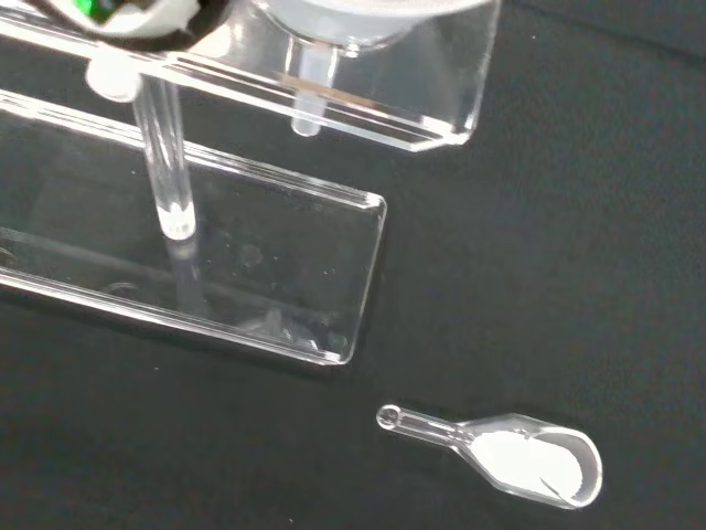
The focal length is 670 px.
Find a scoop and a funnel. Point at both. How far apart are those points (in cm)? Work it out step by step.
Scoop: pixel (519, 455), depth: about 31.9 cm
Funnel: pixel (353, 21), depth: about 14.4 cm
Gap in the image plane: about 16.1 cm
Depth gap = 31.9 - 14.4 = 17.5 cm
Straight-line distance = sqrt(gap in the image plane^2 + depth gap^2) = sqrt(16.1^2 + 17.5^2) = 23.8 cm
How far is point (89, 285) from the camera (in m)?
0.324
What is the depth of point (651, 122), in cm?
42.5
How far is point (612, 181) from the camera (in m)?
0.402
